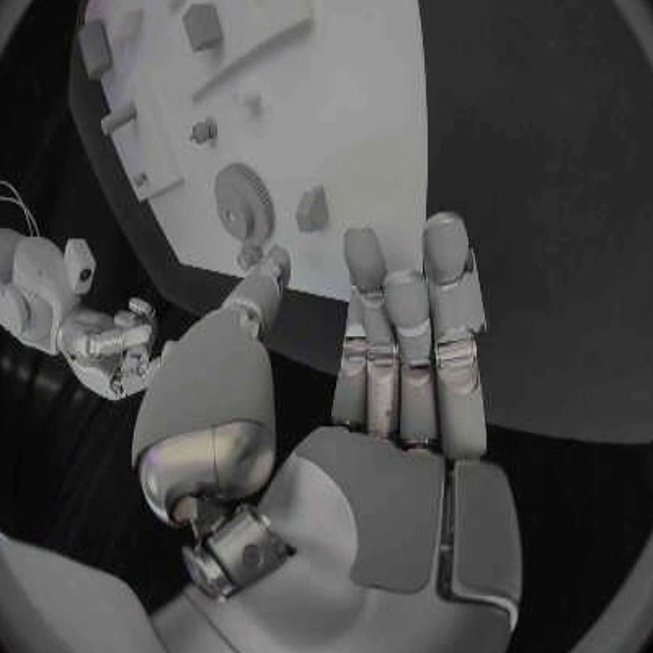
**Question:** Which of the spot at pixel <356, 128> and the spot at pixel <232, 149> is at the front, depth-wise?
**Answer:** the spot at pixel <356, 128>

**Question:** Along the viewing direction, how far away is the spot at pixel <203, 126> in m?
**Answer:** 0.119 m

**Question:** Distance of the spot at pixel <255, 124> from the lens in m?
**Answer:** 0.116 m

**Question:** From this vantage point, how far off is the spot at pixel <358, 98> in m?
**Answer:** 0.086 m

